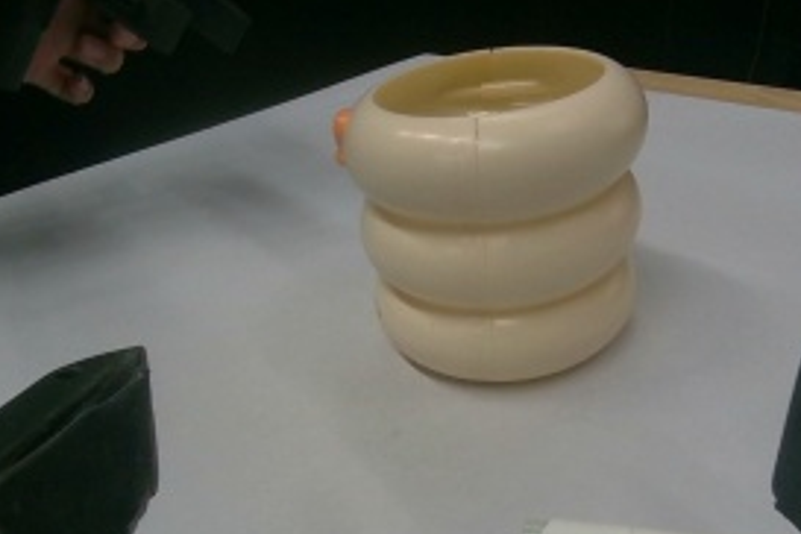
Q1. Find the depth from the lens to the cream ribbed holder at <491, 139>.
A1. 0.182 meters

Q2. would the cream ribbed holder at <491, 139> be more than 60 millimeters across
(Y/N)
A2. Y

